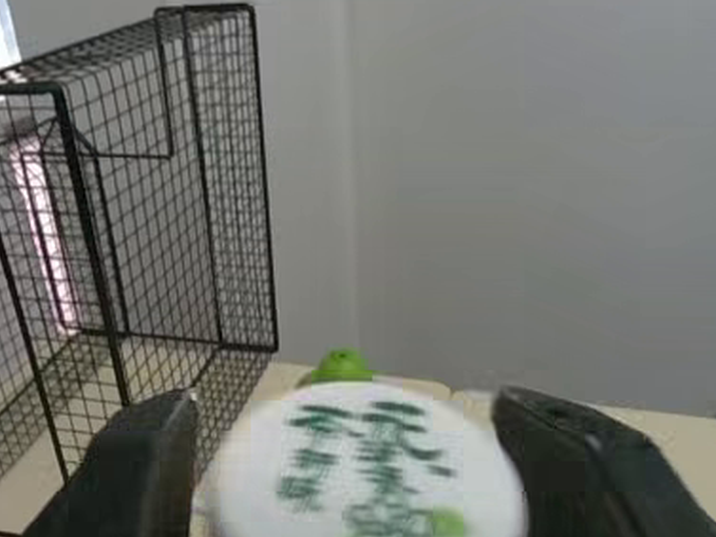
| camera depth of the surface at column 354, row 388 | 8.5 centimeters |
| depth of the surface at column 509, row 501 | 7.4 centimeters |
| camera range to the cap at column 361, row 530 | 6.9 centimeters |
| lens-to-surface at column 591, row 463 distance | 7.0 centimeters |
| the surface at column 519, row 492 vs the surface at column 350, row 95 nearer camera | the surface at column 519, row 492 |
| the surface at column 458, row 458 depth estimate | 7.8 centimeters |
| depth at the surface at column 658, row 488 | 6.9 centimeters |
